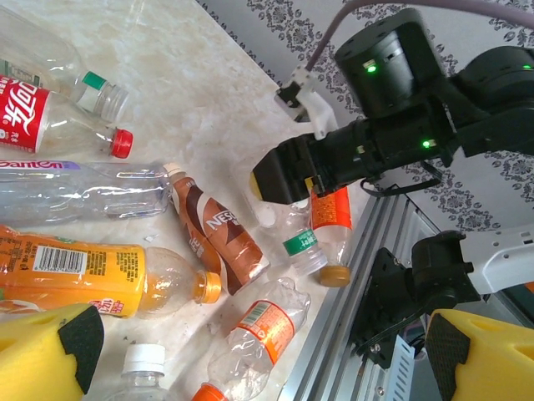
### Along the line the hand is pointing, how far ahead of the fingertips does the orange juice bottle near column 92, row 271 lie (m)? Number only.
0.128

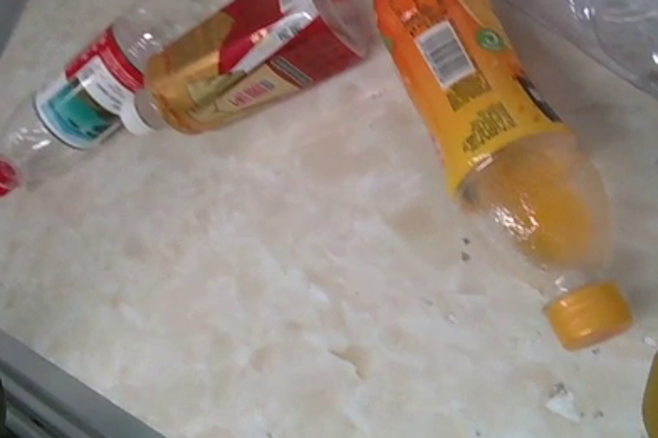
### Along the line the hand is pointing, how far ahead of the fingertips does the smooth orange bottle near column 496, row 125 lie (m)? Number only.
0.192

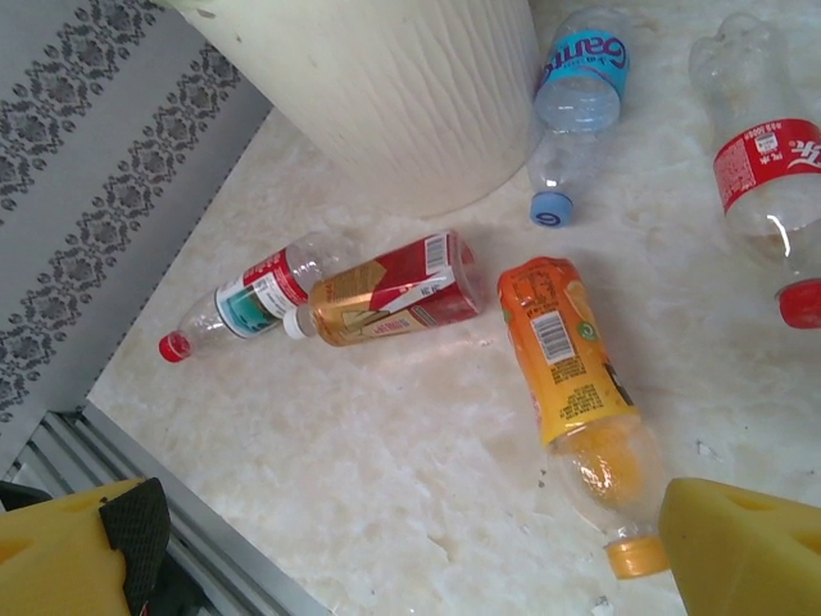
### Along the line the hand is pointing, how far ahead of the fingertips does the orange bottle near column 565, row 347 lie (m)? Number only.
0.208

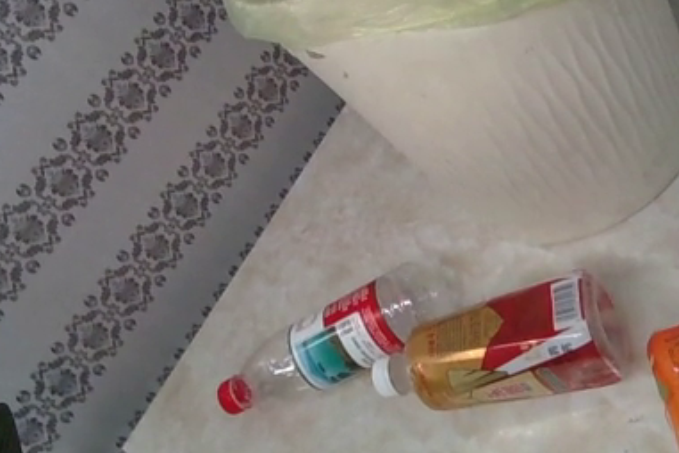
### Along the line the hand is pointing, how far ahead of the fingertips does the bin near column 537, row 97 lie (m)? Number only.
0.344

